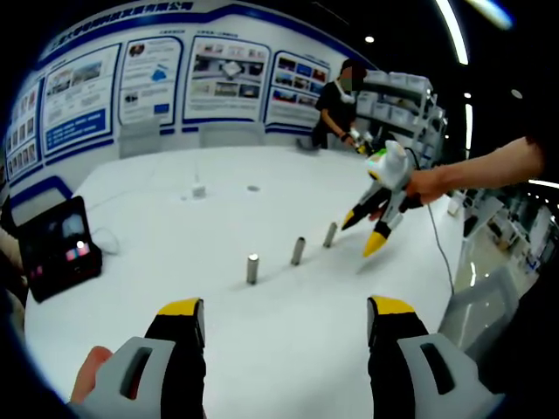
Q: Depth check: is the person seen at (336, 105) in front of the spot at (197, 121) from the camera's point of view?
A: yes
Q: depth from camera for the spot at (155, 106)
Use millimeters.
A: Its depth is about 1341 mm.
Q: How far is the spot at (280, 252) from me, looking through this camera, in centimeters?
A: Roughly 34.4 cm from the viewpoint.
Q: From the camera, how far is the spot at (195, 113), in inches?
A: It's about 64.6 in away.
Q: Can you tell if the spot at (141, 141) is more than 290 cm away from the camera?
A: no
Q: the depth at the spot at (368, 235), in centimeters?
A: Approximately 43.9 cm.
